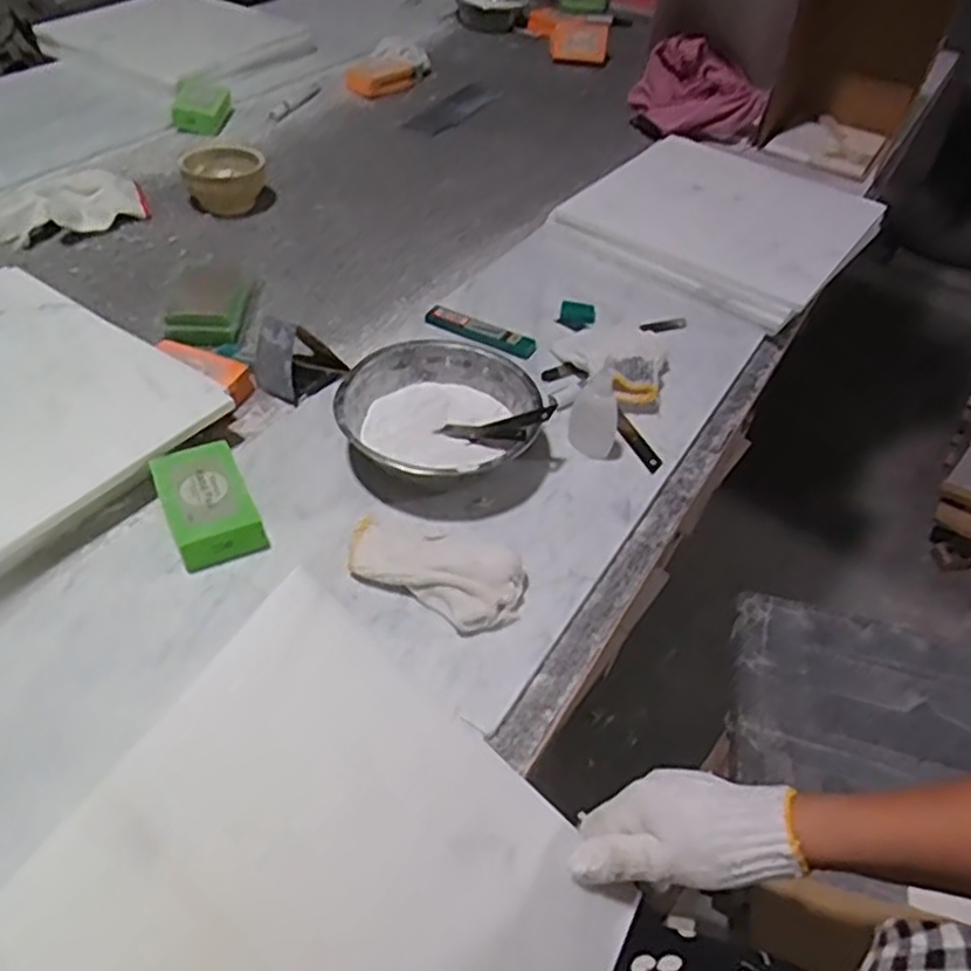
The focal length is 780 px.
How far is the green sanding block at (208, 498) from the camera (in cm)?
57.9
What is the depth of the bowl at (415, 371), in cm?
64.3
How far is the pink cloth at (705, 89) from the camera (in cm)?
118.7
